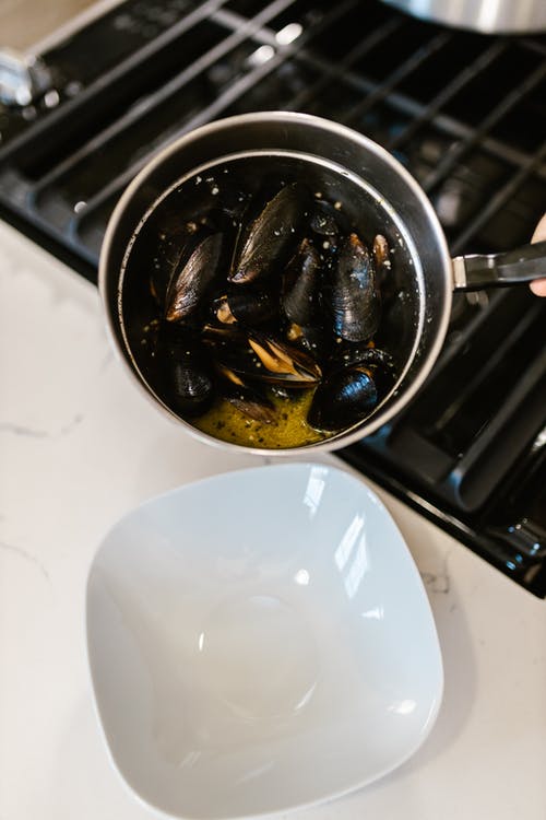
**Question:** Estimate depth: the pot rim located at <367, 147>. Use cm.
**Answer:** Approx. 52.5 cm

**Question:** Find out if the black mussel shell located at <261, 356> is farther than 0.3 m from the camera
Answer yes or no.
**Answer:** Yes

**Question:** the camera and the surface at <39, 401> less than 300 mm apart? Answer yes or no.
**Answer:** No

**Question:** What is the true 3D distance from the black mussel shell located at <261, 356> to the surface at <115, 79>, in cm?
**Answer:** Approx. 24.7 cm

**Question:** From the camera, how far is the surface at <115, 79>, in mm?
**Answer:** Approx. 689 mm

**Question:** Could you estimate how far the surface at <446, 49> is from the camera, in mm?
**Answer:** Approx. 724 mm

